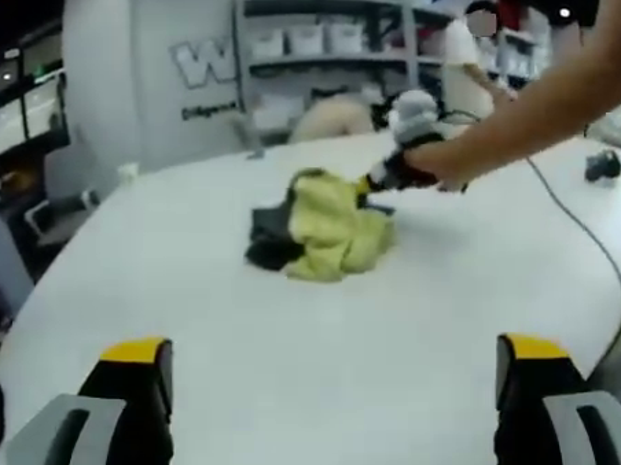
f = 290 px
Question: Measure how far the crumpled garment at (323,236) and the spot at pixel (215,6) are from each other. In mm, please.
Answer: Close to 2861 millimetres.

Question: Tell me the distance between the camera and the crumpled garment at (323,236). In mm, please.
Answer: It's about 382 millimetres away.

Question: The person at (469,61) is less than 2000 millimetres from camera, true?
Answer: Yes

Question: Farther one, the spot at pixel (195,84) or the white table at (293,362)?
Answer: Farther: the spot at pixel (195,84)

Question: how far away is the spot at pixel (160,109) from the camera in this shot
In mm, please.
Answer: About 2285 millimetres from the camera.

